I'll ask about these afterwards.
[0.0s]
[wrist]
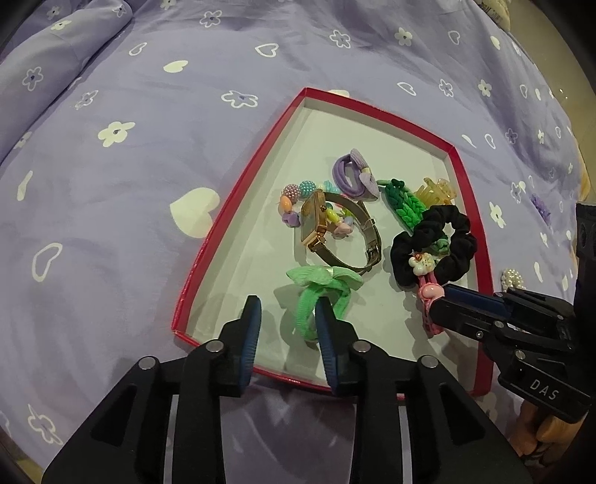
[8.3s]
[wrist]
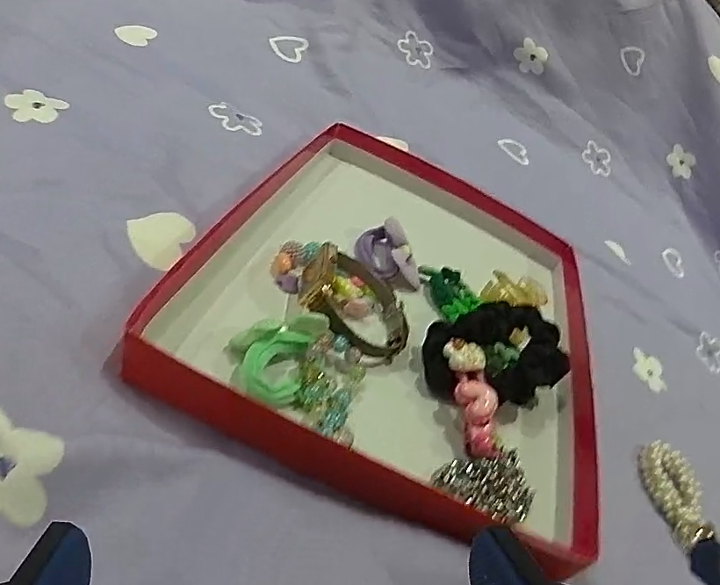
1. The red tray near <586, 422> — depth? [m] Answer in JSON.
{"value_m": 0.263}
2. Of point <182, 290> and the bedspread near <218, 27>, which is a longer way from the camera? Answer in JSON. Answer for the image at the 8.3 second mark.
{"value": "bedspread near <218, 27>"}
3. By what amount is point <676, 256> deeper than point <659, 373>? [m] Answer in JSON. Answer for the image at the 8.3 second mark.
{"value_m": 0.189}
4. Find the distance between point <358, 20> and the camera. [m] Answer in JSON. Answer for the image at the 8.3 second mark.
{"value_m": 0.516}
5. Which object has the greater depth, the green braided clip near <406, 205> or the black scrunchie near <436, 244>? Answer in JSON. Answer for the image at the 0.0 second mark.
{"value": "green braided clip"}
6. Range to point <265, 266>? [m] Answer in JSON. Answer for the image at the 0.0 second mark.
{"value_m": 0.149}
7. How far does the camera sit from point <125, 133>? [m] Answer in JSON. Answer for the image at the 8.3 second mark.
{"value_m": 0.314}
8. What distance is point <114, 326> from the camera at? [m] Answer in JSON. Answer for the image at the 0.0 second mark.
{"value_m": 0.104}
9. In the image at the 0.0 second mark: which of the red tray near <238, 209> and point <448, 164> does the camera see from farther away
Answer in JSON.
{"value": "point <448, 164>"}
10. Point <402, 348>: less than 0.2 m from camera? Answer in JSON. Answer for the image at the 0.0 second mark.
{"value": true}
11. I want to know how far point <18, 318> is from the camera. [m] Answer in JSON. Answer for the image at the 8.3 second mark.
{"value_m": 0.187}
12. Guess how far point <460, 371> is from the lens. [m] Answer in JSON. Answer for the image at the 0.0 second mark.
{"value_m": 0.122}
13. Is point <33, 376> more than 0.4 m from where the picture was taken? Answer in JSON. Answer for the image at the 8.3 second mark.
{"value": false}
